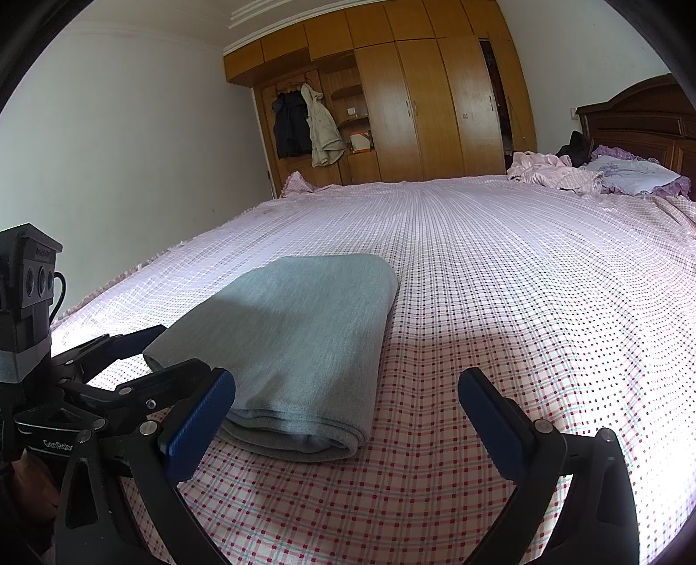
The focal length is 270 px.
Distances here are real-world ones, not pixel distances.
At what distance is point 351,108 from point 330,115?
0.810 ft

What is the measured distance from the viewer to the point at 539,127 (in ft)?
5.71

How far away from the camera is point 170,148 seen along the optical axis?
1693mm

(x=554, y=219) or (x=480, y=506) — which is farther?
(x=554, y=219)

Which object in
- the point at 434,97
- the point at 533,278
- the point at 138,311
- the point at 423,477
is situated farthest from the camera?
the point at 434,97

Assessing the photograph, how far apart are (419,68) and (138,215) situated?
105.72 inches

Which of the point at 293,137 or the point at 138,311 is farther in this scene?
the point at 293,137

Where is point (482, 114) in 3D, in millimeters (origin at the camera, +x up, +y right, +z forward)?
(1566, 1236, 1918)

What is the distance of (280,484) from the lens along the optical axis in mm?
112

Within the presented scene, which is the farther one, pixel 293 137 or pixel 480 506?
pixel 293 137

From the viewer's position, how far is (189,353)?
18.5 cm

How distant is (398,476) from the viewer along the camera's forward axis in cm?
10.9

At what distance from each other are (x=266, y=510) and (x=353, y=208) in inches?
28.74

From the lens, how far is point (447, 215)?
53.7 cm

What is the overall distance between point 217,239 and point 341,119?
2.62m

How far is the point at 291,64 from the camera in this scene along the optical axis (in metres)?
2.29

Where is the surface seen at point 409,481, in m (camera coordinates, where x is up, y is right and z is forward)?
(-0.098, 0.031, 0.105)

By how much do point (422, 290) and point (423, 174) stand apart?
241.3cm

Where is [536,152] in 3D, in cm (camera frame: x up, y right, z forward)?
(126.2, 178.7, 189.9)

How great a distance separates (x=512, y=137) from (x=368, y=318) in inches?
103.52

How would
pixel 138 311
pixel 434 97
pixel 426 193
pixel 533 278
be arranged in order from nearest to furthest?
1. pixel 533 278
2. pixel 138 311
3. pixel 426 193
4. pixel 434 97

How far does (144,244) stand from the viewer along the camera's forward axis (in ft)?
5.06

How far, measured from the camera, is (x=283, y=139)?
2.86 metres
